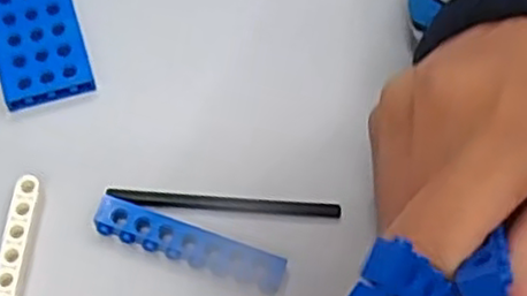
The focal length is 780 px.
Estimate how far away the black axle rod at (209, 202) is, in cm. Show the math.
Endpoints: (108, 196), (342, 213)
Actual span ≈ 7.9 cm
Span in pixels = √((342 - 108)² + (213 - 196)²) = 235 px
Depth = focal length · actual span / span in pixels = 780 · 7.9 / 235 = 26.2 cm
